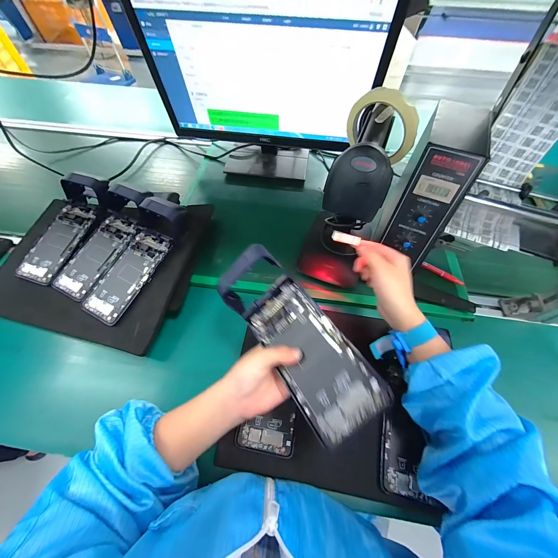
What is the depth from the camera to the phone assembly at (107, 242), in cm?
42.9
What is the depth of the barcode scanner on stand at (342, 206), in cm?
37.4
